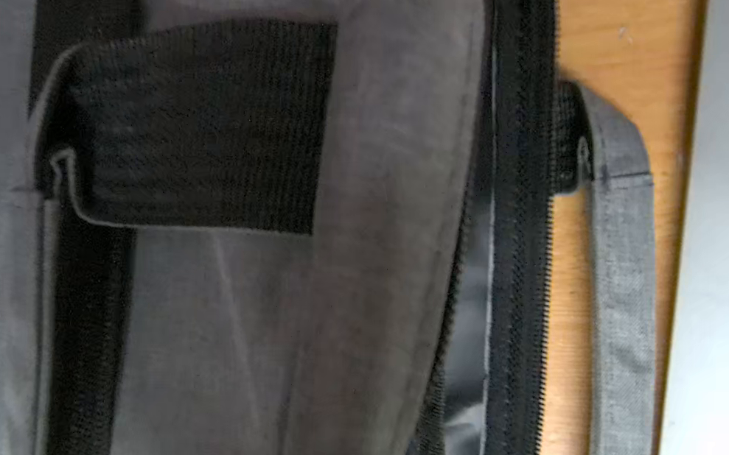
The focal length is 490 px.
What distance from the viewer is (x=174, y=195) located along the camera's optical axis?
0.304 ft

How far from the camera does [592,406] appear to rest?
17.8 cm

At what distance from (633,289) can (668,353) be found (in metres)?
0.024

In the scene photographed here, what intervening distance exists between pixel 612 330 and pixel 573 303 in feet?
0.043

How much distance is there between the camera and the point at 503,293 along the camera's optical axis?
131 millimetres

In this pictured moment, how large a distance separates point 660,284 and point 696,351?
2.2 cm

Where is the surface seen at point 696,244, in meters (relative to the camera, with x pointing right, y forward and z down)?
(0.098, 0.172, 0.005)

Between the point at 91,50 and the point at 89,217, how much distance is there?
0.103 feet

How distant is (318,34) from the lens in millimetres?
90

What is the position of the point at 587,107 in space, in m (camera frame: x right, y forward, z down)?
(0.065, 0.167, -0.034)

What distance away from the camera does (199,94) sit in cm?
9.0

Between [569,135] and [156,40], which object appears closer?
[156,40]

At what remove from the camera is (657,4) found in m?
0.170

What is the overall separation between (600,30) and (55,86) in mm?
158

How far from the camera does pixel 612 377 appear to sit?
0.571 feet

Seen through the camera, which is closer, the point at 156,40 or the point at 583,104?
the point at 156,40

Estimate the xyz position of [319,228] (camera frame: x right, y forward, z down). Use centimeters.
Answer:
(-0.9, 8.9, 0.0)

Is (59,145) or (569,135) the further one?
(569,135)

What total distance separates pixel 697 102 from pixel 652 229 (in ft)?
0.121

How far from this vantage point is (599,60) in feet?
0.565

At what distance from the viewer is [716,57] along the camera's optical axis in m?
0.168
